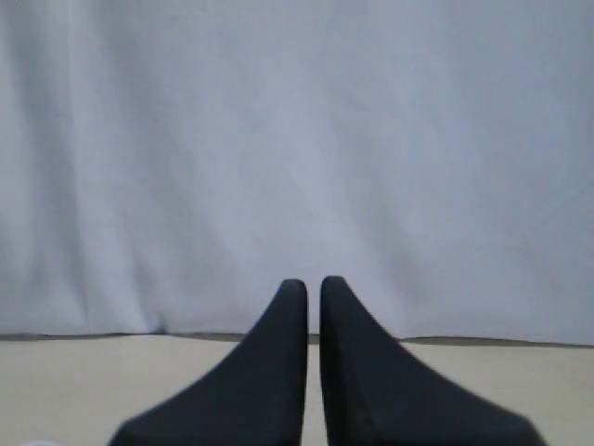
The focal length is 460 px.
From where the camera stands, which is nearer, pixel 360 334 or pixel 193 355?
pixel 360 334

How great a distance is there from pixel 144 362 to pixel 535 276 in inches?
23.93

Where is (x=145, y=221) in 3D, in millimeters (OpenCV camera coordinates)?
(-240, 27, 731)

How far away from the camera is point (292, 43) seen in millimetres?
643

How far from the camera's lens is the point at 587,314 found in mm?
693

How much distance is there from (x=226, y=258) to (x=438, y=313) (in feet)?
1.127

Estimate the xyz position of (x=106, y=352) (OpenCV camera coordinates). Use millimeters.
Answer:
(-306, 239, 746)

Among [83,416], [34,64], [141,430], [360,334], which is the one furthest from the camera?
[34,64]

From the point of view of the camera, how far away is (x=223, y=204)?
71.0cm

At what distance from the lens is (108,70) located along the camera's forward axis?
676 millimetres

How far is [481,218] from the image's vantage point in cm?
67.2

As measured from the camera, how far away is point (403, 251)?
2.291 ft

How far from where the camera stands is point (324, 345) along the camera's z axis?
0.102 meters

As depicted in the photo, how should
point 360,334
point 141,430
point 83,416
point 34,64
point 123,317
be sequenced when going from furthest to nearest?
point 123,317
point 34,64
point 83,416
point 360,334
point 141,430

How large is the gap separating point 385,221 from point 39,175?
54.6 cm

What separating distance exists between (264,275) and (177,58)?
353mm

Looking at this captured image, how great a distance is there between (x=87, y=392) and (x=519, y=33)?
76.5 centimetres

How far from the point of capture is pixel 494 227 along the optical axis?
673 mm

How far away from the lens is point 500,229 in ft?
2.205

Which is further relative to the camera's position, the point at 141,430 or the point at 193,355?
the point at 193,355

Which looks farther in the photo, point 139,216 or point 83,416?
point 139,216

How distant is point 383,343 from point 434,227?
630 mm

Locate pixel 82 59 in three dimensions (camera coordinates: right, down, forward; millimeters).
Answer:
(-311, -212, 671)
